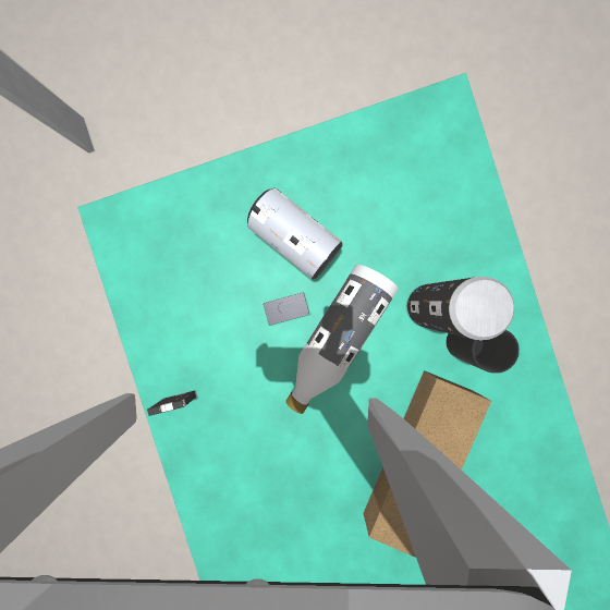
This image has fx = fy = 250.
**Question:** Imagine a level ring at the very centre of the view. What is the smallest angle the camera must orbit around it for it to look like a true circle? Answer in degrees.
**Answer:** 2

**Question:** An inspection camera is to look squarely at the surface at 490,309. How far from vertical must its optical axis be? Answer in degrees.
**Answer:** 0

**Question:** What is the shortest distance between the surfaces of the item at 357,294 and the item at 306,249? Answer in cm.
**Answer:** 3

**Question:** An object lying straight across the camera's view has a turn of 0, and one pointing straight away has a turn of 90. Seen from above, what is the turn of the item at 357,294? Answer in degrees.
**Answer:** 58

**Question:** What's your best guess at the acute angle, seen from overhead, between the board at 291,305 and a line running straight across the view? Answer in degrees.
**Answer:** 15

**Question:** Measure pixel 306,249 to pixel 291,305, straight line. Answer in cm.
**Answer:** 9

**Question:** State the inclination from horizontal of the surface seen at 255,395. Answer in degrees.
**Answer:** 0

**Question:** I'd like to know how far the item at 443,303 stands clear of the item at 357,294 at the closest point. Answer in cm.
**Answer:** 3

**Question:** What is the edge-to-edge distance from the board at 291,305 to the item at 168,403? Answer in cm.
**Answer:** 15

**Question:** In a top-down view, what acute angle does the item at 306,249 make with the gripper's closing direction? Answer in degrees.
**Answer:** 38

